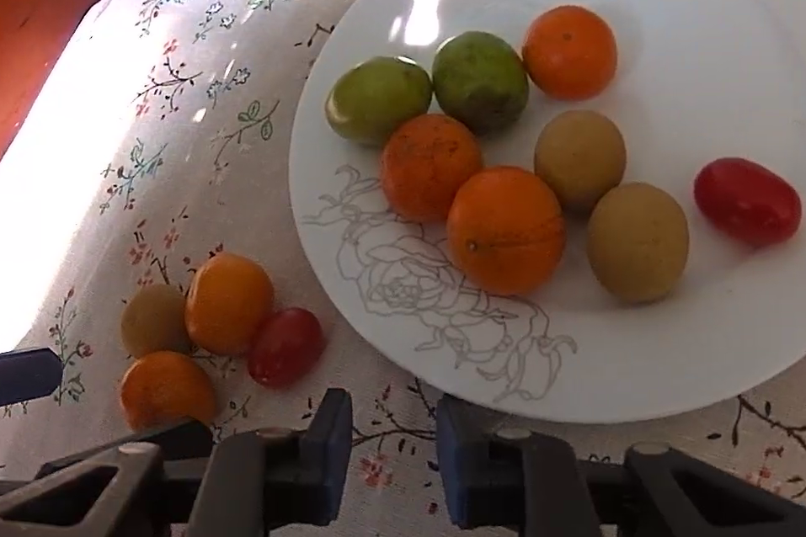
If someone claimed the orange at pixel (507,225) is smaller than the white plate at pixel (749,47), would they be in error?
no
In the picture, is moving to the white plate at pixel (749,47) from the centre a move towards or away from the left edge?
away from
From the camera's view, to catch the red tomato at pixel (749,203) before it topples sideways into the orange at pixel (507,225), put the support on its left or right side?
left
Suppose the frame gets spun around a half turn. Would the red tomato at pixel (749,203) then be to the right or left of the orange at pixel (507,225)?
left
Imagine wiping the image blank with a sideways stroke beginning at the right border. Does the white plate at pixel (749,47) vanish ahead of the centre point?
yes
